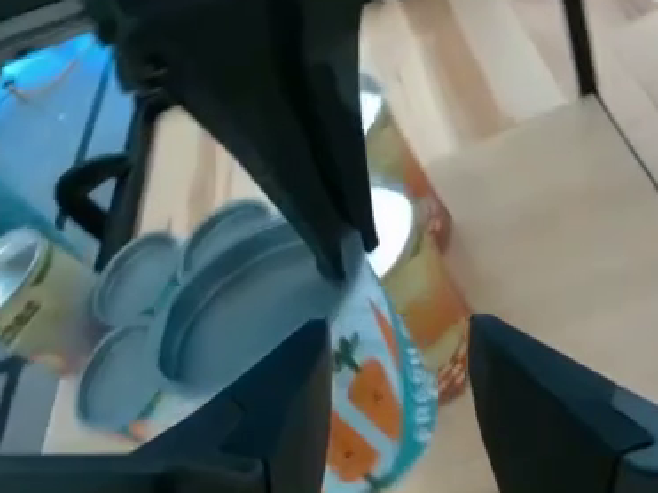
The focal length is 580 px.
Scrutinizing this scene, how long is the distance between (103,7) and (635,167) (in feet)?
0.872

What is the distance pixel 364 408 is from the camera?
0.137m

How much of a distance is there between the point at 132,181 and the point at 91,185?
0.043m

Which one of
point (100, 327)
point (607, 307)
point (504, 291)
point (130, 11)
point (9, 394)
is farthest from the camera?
point (9, 394)

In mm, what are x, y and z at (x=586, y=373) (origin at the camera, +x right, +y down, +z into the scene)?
(36, 18, 79)

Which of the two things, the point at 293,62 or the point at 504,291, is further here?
the point at 504,291

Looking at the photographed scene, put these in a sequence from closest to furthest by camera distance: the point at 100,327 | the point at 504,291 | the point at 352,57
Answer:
the point at 352,57, the point at 504,291, the point at 100,327

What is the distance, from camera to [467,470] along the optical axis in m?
0.247

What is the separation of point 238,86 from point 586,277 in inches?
8.15

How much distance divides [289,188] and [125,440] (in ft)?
0.880

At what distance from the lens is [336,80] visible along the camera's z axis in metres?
0.141

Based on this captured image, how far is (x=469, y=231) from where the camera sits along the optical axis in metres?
0.320

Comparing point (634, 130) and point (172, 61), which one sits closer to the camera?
point (172, 61)

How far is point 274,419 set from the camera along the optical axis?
0.067 metres

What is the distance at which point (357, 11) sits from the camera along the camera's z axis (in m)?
0.136

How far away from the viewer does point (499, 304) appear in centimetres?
28.5

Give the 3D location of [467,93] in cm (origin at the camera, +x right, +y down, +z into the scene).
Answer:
(11.1, -12.3, 45.6)

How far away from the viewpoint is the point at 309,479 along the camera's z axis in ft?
0.266

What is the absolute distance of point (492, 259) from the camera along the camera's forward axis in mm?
302

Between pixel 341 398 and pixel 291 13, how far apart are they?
8.9 centimetres

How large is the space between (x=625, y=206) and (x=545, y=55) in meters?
0.203

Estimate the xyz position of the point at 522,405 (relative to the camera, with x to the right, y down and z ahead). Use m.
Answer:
(0.027, 0.022, 0.080)

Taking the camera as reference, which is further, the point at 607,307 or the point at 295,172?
the point at 607,307
